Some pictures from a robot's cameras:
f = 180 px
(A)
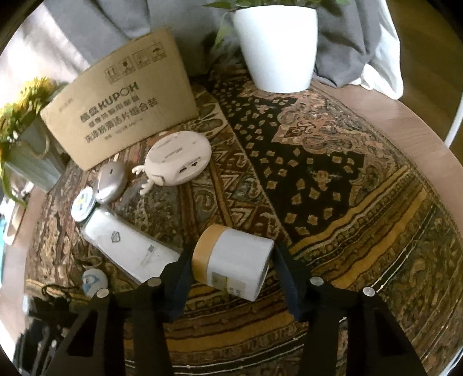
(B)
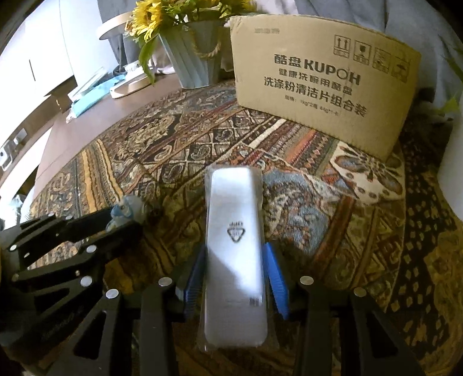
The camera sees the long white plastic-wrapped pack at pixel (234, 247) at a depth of 111 millimetres.
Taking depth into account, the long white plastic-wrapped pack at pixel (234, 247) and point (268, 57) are 215 millimetres apart.
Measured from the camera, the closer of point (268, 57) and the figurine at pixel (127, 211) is the figurine at pixel (127, 211).
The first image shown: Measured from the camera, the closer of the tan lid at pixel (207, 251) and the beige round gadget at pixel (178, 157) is the tan lid.
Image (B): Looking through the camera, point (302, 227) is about 130 millimetres away.
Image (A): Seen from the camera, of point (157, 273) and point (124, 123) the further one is point (124, 123).
